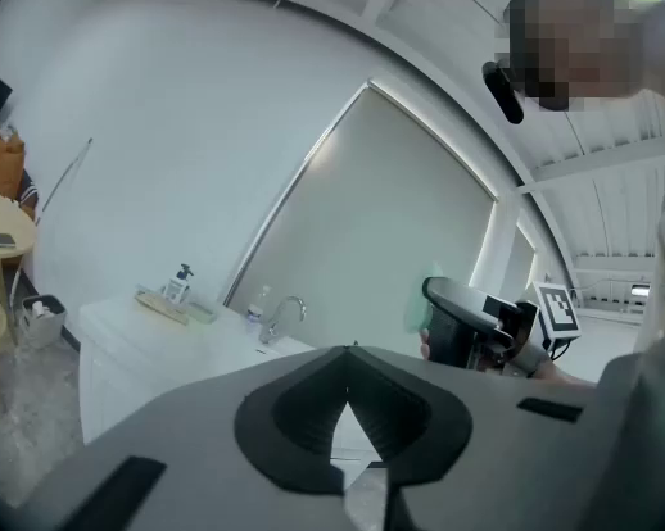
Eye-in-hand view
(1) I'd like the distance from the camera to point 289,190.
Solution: 104 cm
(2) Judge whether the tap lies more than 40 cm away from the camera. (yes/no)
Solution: Yes
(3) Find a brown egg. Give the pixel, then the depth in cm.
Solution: Not in this picture
